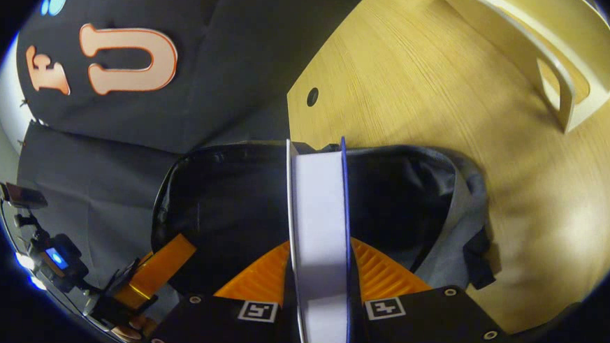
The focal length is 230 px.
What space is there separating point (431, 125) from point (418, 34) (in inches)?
7.40

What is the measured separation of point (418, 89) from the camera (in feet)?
0.943

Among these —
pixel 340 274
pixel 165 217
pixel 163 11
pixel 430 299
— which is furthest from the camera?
pixel 163 11

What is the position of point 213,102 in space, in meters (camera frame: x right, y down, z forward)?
(-0.315, -0.259, 0.684)

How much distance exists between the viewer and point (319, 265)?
12.5cm

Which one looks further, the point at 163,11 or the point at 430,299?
the point at 163,11

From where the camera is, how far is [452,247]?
19.4 centimetres

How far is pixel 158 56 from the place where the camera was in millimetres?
428

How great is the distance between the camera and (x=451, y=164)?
189 millimetres

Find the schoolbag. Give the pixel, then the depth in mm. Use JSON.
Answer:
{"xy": [242, 209], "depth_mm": 224}

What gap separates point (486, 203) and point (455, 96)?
161 mm

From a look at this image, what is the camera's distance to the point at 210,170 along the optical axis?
0.663 ft

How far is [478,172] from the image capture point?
192 millimetres

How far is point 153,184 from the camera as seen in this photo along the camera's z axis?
0.772 metres

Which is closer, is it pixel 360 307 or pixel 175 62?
pixel 360 307

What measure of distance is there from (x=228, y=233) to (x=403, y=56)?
396 millimetres

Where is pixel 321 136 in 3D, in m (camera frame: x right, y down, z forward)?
(0.038, -0.094, 0.529)

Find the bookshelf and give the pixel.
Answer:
(536, 14)

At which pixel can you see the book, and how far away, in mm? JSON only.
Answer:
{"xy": [319, 230], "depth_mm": 129}

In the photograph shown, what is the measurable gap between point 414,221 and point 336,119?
317 mm
